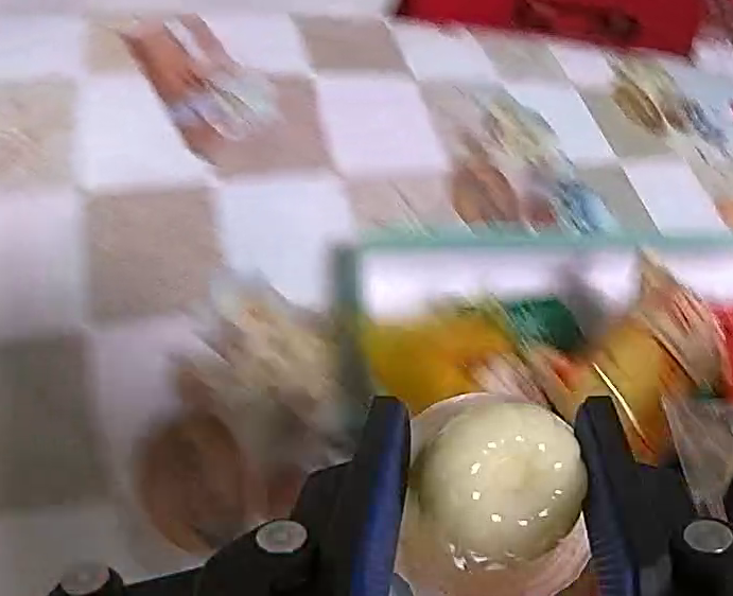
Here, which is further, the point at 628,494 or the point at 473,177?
the point at 473,177

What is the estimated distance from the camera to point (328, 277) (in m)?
0.279

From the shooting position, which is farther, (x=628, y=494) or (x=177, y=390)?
(x=177, y=390)

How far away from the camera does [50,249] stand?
24.5 centimetres

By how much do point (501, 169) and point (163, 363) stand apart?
206 millimetres

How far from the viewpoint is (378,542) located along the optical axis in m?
0.082

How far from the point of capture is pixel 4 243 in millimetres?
240

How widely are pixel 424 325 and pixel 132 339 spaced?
0.110m

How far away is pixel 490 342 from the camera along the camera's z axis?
0.714 ft

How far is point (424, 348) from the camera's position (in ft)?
0.713

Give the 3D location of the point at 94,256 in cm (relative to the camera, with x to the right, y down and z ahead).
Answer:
(-11.2, -1.5, 25.0)

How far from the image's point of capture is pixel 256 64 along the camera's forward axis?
1.068ft

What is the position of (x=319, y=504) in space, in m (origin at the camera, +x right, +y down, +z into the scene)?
(-0.007, 0.029, 0.089)

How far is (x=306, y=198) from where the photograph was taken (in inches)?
11.62

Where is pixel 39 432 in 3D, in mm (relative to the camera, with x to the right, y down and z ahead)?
(-117, 48, 207)

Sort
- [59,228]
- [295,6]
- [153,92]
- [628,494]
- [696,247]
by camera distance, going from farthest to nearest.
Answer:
[295,6], [696,247], [153,92], [59,228], [628,494]

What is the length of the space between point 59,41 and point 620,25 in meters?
0.471

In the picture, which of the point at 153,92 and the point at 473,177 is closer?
the point at 153,92

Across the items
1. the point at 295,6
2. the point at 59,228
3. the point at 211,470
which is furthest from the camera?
the point at 295,6

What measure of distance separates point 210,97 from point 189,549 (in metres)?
0.208

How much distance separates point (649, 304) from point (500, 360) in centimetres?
6.4

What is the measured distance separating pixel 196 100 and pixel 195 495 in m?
0.187

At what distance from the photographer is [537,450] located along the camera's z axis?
0.100m
